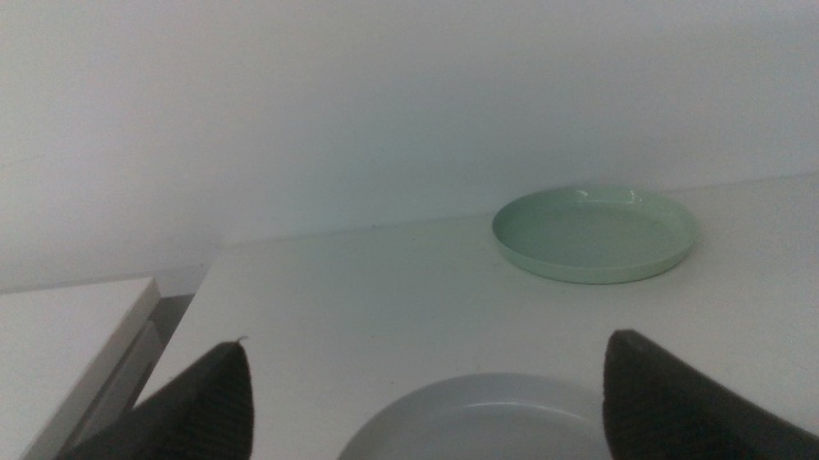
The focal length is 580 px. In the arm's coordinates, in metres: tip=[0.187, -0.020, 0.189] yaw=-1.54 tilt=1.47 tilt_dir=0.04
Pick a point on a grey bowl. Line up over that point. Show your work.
Grey bowl: at (488, 428)
Going straight down, the gripper lands: below the image
Offset right in the image ~ 0.032 m
Offset up in the image ~ 0.181 m
Image right, in the arm's axes = (cos(yaw), sin(yaw)) = (cos(-1.54), sin(-1.54)) = (0.031, -1.000)
Image up, in the arm's axes = (-sin(yaw), cos(yaw)) = (1.000, 0.031)
Move = offset right * image right + offset up * image up = 0.032 * (0.031, -1.000) + 0.181 * (1.000, 0.031) = (0.182, -0.026) m
Target = tip + move = (0.187, -0.020) + (0.182, -0.026) = (0.369, -0.046) m
Distance to move = sqrt(0.182**2 + (-0.026)**2) = 0.184 m
Already lined up (within 0.02 m)? 0.184 >= 0.02, so no
